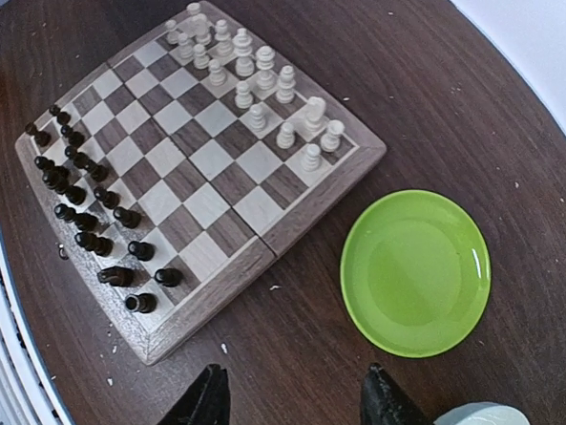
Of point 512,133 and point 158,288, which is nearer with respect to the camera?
point 158,288

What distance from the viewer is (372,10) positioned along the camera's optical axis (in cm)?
37.2

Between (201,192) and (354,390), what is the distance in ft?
0.71

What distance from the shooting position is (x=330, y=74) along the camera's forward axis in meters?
0.34

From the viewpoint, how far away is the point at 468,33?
1.228 ft

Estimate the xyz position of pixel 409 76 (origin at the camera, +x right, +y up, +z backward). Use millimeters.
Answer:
(150, 160, -341)

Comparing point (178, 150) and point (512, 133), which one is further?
point (512, 133)

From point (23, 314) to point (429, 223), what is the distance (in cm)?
42.0

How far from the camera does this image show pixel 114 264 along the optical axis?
0.25m

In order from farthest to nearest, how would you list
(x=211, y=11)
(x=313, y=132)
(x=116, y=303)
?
(x=211, y=11) > (x=313, y=132) > (x=116, y=303)

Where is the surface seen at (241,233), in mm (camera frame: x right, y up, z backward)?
(-34, -17, -258)

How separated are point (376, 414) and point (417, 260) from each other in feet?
0.74

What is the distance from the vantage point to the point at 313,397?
0.25 metres

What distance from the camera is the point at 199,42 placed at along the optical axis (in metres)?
0.30

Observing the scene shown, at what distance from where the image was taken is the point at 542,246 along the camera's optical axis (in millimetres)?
291

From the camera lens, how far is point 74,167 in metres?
0.27

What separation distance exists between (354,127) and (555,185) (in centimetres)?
29.0
